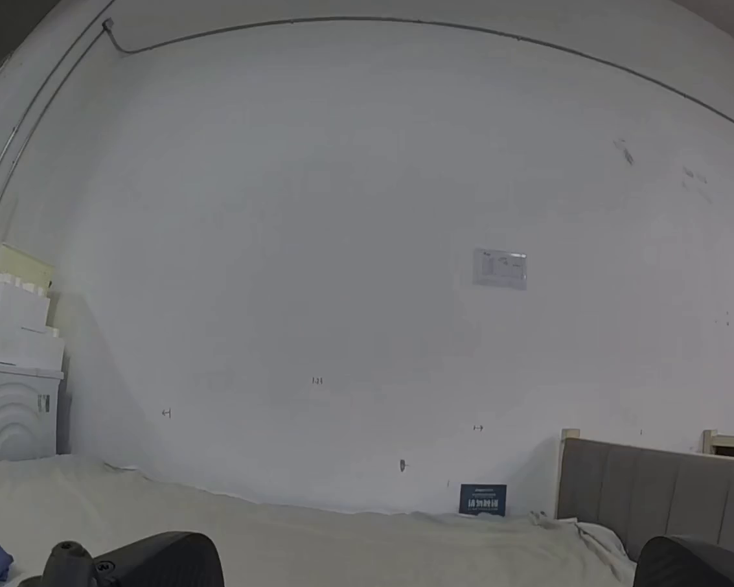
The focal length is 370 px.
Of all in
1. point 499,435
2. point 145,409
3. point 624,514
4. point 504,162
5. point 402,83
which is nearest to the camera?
point 624,514

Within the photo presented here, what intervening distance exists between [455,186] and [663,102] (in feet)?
5.98

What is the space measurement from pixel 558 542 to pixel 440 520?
0.39 metres

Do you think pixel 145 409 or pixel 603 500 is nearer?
pixel 603 500

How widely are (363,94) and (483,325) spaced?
4.272ft

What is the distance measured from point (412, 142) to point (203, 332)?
122.8 cm

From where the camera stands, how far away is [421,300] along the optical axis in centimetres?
140.0

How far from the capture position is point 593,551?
0.62 meters

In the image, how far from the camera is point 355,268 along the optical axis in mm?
1458

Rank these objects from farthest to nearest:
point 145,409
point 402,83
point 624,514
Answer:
1. point 402,83
2. point 145,409
3. point 624,514

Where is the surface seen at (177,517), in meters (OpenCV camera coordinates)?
(-0.559, 0.580, 0.813)

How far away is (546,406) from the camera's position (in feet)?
4.06

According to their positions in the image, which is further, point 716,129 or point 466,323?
point 716,129

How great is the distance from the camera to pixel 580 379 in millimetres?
1257

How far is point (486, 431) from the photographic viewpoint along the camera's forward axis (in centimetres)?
123.0

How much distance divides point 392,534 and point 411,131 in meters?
1.64

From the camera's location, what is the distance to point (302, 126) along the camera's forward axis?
1.69 metres

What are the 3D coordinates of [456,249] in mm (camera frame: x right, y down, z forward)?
(355, -182, 1457)

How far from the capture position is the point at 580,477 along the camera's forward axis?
90.9cm

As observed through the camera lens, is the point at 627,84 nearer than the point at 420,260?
No

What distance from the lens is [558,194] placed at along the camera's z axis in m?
1.52

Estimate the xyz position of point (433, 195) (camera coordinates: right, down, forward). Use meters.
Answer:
(0.270, -0.427, 1.540)

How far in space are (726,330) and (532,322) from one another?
118.2cm
